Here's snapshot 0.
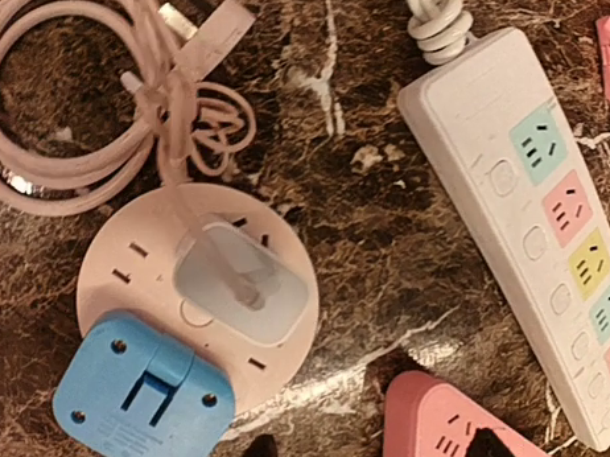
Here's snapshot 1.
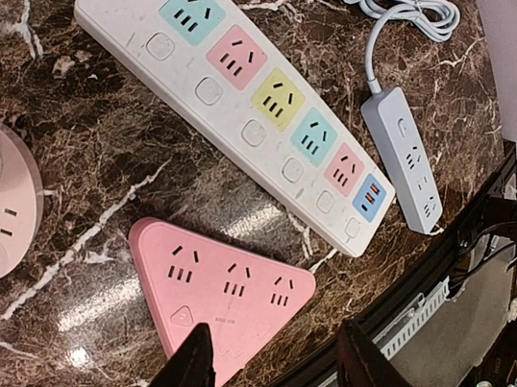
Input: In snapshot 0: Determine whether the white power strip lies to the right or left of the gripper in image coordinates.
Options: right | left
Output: right
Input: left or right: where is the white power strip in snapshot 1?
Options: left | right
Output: left
